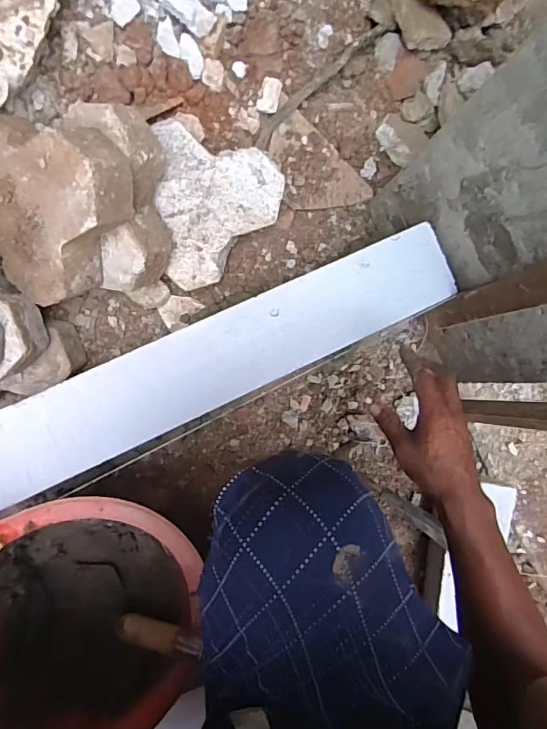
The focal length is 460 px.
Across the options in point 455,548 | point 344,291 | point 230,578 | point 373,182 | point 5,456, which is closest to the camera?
point 230,578

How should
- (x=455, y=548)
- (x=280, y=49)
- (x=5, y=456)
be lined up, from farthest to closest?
(x=280, y=49), (x=5, y=456), (x=455, y=548)

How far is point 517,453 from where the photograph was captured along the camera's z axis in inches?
30.86

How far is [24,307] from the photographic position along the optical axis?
539mm

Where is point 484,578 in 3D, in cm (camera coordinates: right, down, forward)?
(18.7, 19.2, 40.4)

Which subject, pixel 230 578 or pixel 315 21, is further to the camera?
pixel 315 21

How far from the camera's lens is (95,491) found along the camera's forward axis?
673 mm

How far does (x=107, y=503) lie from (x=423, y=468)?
0.337 metres

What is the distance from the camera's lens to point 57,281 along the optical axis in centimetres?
52.2

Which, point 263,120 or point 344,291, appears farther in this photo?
point 263,120

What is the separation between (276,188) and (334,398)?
1.095 ft

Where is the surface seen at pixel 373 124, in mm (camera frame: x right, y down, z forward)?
(154, -370, 736)

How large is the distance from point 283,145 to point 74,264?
0.355 meters

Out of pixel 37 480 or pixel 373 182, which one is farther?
pixel 373 182

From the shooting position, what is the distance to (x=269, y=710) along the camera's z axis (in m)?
0.301

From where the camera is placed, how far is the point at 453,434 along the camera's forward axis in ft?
1.485

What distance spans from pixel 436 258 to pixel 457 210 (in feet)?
0.197

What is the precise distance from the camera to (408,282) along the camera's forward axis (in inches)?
23.01

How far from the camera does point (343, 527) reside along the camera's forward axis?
0.899 ft

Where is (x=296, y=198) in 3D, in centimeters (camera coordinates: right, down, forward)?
(3.4, -24.5, 69.9)

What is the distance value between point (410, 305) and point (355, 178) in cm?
24.6

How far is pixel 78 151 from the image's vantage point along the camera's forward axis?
1.479 ft

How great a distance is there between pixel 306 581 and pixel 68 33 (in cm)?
67.5
